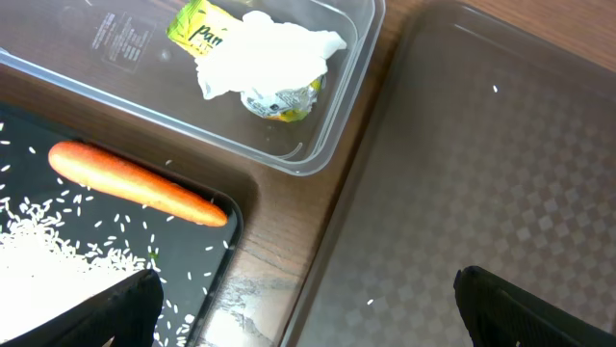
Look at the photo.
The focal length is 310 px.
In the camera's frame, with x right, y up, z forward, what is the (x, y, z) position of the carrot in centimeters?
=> -16.2, 0.5, 22.9
